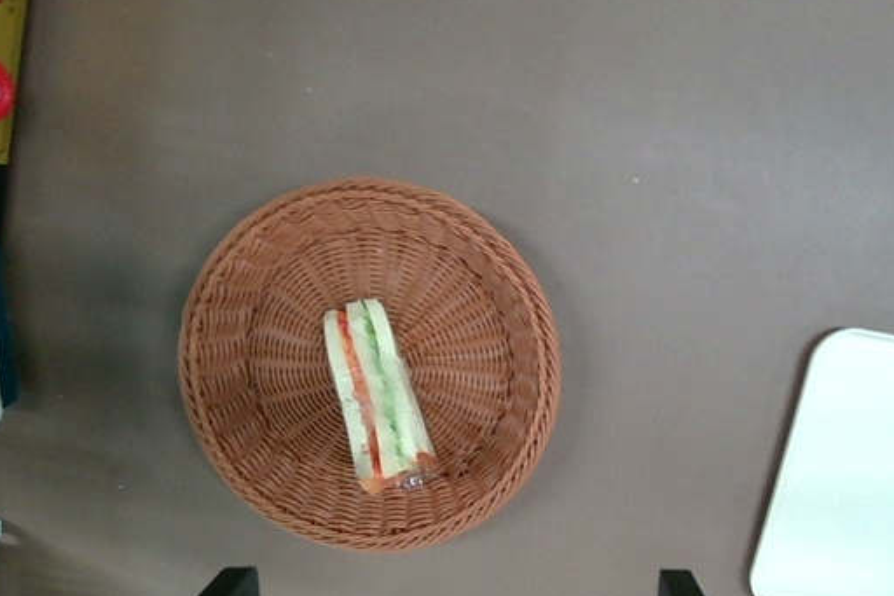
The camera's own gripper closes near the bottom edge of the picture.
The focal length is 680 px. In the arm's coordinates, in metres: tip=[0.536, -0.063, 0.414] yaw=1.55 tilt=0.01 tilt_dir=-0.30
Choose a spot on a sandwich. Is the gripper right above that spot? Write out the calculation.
Sandwich: at (376, 395)
Where the gripper would land: (498, 338)
Gap right in the picture ~ -0.087 m
Gap up in the picture ~ -0.030 m
Picture right, in the arm's axes = (cos(yaw), sin(yaw)) = (cos(1.55), sin(1.55)) = (0.021, 1.000)
Picture up, in the arm's axes = (-sin(yaw), cos(yaw)) = (-1.000, 0.021)
Move = gap right * picture right + gap up * picture up = -0.087 * (0.021, 1.000) + (-0.030) * (-1.000, 0.021) = (0.028, -0.088) m
New position = tip + move = (0.536, -0.063) + (0.028, -0.088) = (0.564, -0.151) m
Length of the move = sqrt(0.028**2 + (-0.088)**2) = 0.092 m
Lined up (within 0.02 m)? 0.092 >= 0.02, so no
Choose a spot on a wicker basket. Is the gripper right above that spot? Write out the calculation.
Wicker basket: at (247, 284)
Where the gripper would land: (498, 338)
Gap right in the picture ~ -0.197 m
Gap up in the picture ~ 0.048 m
Picture right, in the arm's axes = (cos(yaw), sin(yaw)) = (cos(1.55), sin(1.55)) = (0.021, 1.000)
Picture up, in the arm's axes = (-sin(yaw), cos(yaw)) = (-1.000, 0.021)
Move = gap right * picture right + gap up * picture up = -0.197 * (0.021, 1.000) + 0.048 * (-1.000, 0.021) = (-0.052, -0.196) m
New position = tip + move = (0.536, -0.063) + (-0.052, -0.196) = (0.484, -0.259) m
Length of the move = sqrt((-0.052)**2 + (-0.196)**2) = 0.203 m
Lined up (within 0.02 m)? 0.203 >= 0.02, so no
